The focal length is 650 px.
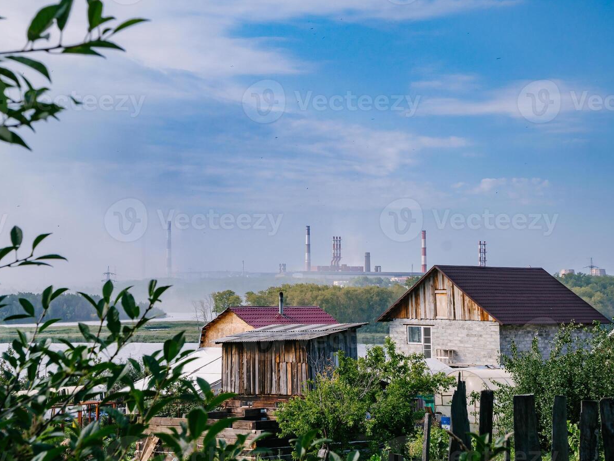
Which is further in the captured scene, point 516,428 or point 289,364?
point 289,364

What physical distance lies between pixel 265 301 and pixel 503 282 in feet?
130

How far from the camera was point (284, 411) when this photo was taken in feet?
44.8

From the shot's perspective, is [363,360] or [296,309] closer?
[363,360]

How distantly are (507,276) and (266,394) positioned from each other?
52.4 feet

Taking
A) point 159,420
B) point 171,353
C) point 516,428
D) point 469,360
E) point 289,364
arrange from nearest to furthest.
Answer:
point 171,353, point 516,428, point 159,420, point 289,364, point 469,360

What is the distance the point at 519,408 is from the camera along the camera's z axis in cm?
297

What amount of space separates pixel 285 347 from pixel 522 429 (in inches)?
632

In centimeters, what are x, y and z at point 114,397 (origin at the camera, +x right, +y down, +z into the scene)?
(-46, 40, 153)

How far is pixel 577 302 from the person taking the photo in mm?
30416

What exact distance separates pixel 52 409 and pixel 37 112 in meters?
1.04

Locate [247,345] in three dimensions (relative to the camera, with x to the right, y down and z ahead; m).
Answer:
(-1.81, 3.49, 19.62)

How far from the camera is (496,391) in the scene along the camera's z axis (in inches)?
505

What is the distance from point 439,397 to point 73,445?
66.8ft

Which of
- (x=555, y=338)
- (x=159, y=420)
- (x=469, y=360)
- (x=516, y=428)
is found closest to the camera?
(x=516, y=428)

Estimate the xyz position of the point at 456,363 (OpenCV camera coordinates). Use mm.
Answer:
(6349, 5648, 27634)

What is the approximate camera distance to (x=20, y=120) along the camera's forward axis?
1243 millimetres

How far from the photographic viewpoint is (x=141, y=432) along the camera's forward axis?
4.92ft

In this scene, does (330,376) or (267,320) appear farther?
(267,320)

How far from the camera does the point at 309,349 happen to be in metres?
18.3

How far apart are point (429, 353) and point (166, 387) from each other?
1151 inches

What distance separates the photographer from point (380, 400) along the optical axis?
13315 mm

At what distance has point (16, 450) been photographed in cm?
139
